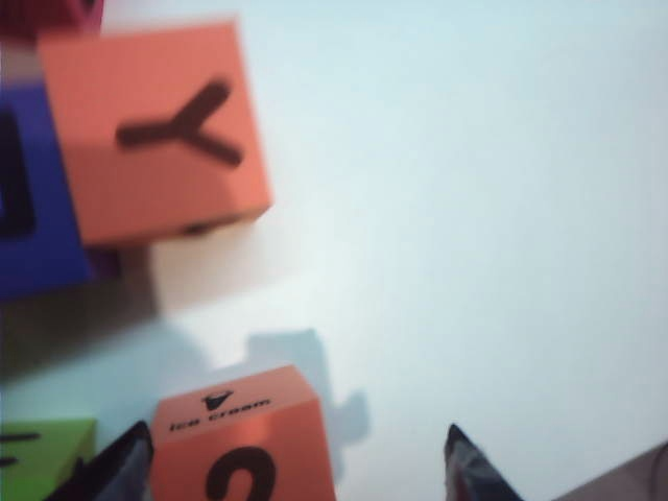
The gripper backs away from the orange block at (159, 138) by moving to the right.
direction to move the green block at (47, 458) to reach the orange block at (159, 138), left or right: right
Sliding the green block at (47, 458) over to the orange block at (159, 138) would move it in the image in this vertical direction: up.
